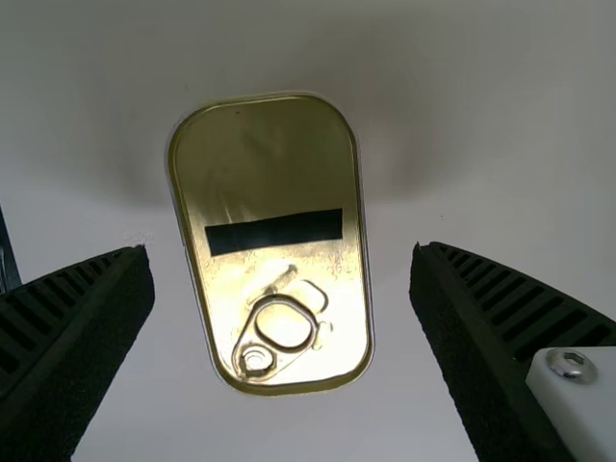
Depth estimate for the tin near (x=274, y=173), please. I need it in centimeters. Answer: ~11.4 cm
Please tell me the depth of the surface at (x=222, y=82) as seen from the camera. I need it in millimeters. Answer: ~148 mm
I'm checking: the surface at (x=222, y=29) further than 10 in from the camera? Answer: no
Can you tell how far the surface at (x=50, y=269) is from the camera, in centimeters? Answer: ~16.7 cm
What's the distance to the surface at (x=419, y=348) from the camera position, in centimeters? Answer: ~18.8 cm
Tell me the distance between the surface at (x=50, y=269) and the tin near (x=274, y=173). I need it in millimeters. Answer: ~123 mm
